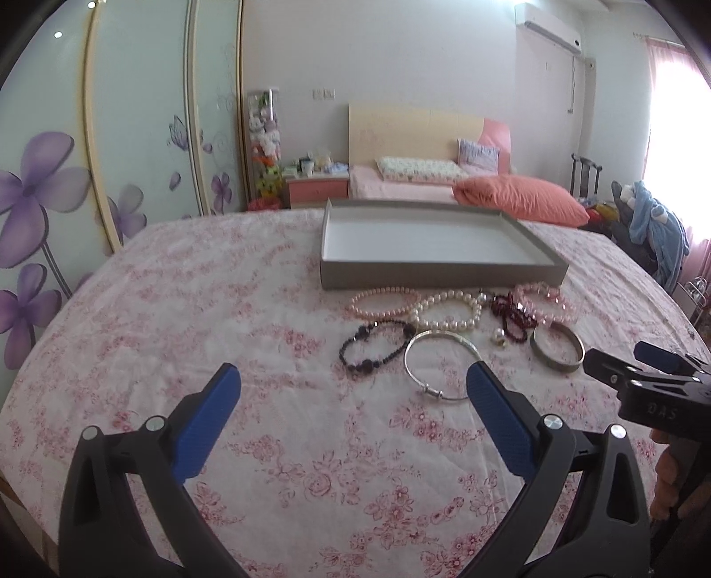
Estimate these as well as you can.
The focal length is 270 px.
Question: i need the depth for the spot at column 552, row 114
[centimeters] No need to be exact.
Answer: 182 centimetres

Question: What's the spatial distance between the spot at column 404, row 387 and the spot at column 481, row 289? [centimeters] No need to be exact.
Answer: 17 centimetres

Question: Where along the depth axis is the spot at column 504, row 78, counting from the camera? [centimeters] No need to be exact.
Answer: 166 centimetres

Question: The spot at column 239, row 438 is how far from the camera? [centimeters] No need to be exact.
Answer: 15 centimetres

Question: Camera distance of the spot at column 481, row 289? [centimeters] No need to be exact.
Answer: 30 centimetres

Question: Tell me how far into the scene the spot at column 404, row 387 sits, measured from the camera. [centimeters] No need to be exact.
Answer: 19 centimetres

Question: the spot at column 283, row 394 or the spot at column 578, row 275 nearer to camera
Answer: the spot at column 283, row 394

